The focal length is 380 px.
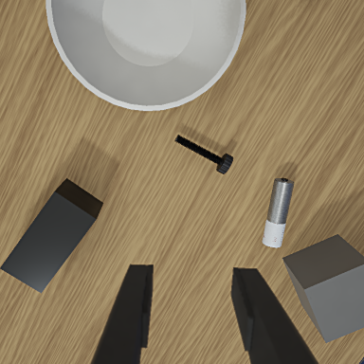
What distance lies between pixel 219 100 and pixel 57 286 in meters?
0.19

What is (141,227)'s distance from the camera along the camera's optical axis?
0.29 meters

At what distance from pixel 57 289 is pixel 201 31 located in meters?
0.22

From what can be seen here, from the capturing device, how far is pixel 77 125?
0.871ft

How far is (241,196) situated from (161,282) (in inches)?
3.62

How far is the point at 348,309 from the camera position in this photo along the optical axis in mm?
263

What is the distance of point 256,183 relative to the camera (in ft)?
0.93

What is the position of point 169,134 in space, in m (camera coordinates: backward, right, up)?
(-0.271, -0.009, 0.034)

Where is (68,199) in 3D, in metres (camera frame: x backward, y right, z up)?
(-0.245, -0.073, -0.011)

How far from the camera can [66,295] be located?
0.30m

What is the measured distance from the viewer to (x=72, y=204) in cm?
24.5

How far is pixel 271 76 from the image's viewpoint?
10.44 inches

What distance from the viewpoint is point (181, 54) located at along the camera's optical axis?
25.3 centimetres

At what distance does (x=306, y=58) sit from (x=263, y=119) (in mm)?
49

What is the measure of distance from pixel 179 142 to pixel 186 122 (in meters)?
0.02

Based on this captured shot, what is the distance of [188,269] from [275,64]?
163 millimetres

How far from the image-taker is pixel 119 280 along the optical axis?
0.30 metres

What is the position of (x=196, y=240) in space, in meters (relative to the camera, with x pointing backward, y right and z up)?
(-0.294, 0.011, -0.045)
